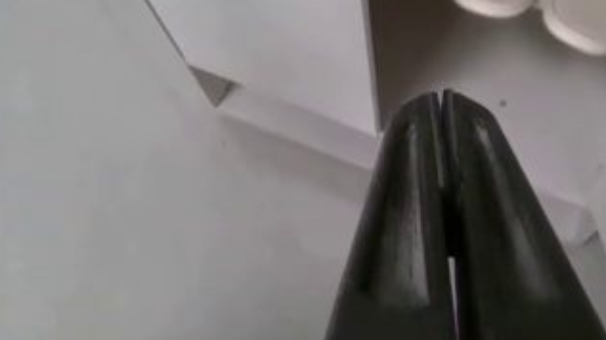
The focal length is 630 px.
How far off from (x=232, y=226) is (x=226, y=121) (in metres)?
0.174

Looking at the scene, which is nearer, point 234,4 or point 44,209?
point 234,4

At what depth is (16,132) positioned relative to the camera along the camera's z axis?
1083mm

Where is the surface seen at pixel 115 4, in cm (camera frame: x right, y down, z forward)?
(-31.8, -28.8, 113.8)

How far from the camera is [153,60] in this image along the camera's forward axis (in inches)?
42.84

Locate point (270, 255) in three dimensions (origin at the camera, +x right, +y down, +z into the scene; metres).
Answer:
(-0.044, 0.123, 0.944)

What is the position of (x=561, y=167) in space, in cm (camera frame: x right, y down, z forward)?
(31.7, -0.4, 74.1)

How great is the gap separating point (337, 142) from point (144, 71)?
0.358 metres

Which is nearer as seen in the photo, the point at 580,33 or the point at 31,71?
the point at 580,33

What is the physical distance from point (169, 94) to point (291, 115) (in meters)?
0.221

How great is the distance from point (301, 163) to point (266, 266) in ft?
0.543

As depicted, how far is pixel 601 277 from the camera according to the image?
82.7 cm

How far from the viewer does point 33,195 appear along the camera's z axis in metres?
1.040

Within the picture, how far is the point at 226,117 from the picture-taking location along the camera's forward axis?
1.032 metres

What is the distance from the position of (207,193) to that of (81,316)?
0.796 ft

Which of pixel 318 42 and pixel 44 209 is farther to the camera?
pixel 44 209

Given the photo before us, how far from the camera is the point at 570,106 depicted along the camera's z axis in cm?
76.3

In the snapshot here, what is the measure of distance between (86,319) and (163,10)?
0.468 m

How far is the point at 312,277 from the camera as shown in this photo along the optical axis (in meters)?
0.922

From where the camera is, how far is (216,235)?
38.11 inches

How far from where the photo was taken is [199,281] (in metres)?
0.948
